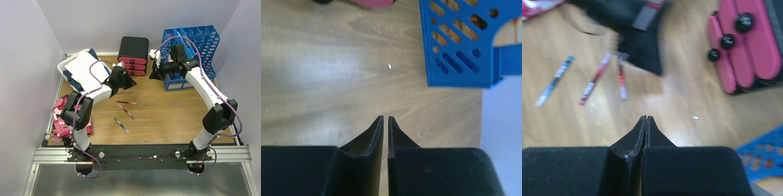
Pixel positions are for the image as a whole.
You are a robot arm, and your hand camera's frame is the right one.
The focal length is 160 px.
Input: Looking at this photo, what's the depth of the pens at 595,79? (in centimetres) A rough figure will do. Tell me briefly.
Output: 38 centimetres or so.
Input: Could you estimate how far pixel 640,111 is from the camera? (in centimetres) A rough figure will do. Tell me briefly.
Output: 38 centimetres from the camera.
Input: Measured from the camera, is pixel 651,24 farther than pixel 621,97? True or false?
Output: False.
Input: Can you tell me whether pixel 769,35 or pixel 605,73 is closer to the camera? Tell me briefly.
Output: That would be pixel 769,35.
Input: i need the depth for pixel 715,73
(in centimetres) A rough figure will do. Tell me briefly.
Output: Close to 39 centimetres.
Input: How far from the camera would you say pixel 624,20 is? (in centimetres) A rough figure will do. Tell me briefly.
Output: Approximately 20 centimetres.
